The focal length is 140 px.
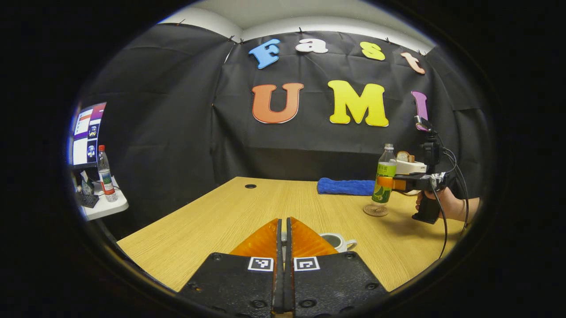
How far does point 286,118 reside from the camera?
0.747m

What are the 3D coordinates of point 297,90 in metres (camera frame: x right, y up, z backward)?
(0.084, 0.480, -0.730)

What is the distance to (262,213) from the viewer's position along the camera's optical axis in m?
0.390

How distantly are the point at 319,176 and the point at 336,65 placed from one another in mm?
795

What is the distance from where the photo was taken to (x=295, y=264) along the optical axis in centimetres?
6.3

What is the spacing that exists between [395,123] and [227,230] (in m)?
0.925

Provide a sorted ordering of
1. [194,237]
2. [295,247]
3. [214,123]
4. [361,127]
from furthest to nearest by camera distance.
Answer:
[214,123] → [361,127] → [194,237] → [295,247]

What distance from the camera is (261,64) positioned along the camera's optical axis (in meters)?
0.759

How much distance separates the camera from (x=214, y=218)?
0.324 metres

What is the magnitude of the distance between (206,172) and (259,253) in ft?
2.861

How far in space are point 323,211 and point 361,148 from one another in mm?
456

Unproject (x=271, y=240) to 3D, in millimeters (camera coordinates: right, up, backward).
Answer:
(-9, -74, -101)

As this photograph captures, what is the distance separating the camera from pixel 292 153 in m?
0.741

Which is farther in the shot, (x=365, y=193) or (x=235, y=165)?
(x=235, y=165)

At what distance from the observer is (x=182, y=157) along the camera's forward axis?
67.2 cm

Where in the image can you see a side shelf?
(108, 206)

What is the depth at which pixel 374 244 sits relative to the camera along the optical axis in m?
0.207

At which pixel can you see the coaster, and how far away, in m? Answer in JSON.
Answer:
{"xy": [376, 210], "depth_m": 0.356}
